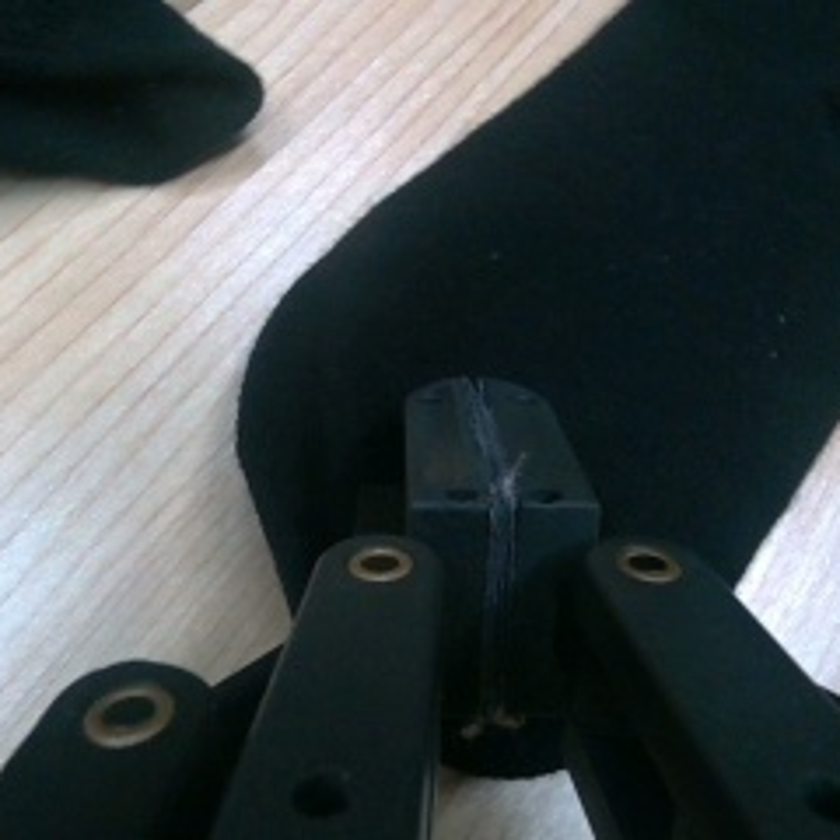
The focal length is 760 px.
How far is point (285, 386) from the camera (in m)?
0.099
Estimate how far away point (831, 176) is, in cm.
14.3
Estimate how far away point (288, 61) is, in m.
0.144
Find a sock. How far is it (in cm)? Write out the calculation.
Position in the image: (670, 253)
Edge pixels: (501, 116), (797, 485)
Size in the image = √((797 - 501)² + (485 - 116)²) = 473 px
Physical size ≈ 8.3 cm
Depth = focal length · physical size / size in the image = 760 · 8.3 / 473 = 13.3 cm
